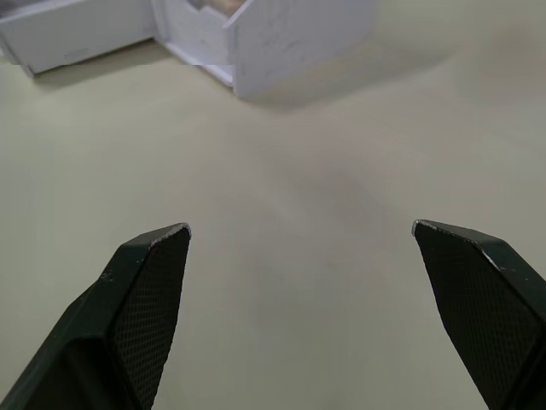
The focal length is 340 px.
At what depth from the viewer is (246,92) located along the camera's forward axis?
29.3 cm

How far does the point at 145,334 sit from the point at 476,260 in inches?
2.81

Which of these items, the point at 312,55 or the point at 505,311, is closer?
the point at 505,311

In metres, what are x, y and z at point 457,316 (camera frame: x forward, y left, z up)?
(0.080, -0.043, -0.027)

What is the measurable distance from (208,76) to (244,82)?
4.8cm

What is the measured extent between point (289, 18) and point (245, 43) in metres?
0.048

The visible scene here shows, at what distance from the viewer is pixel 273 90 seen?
0.990 ft

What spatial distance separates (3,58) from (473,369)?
1.421 ft

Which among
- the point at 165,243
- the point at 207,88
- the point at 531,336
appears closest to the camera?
the point at 531,336

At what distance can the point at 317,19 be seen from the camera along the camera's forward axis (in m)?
0.301

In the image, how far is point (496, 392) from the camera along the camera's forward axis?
0.219 feet

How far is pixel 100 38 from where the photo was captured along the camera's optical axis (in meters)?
0.312

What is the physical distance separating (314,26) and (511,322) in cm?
30.3

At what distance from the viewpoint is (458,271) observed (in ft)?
0.260

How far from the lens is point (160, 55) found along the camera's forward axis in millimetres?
335

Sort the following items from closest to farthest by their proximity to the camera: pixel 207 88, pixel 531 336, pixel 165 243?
pixel 531 336 < pixel 165 243 < pixel 207 88

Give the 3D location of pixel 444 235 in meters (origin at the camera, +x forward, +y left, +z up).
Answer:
(0.085, -0.043, -0.008)

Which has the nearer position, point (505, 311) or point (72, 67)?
point (505, 311)

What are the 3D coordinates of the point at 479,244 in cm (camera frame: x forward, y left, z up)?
(7.2, -4.4, -0.9)

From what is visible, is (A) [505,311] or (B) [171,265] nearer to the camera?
(A) [505,311]

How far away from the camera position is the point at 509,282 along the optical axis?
2.47 inches

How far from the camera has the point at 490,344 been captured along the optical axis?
0.067 meters
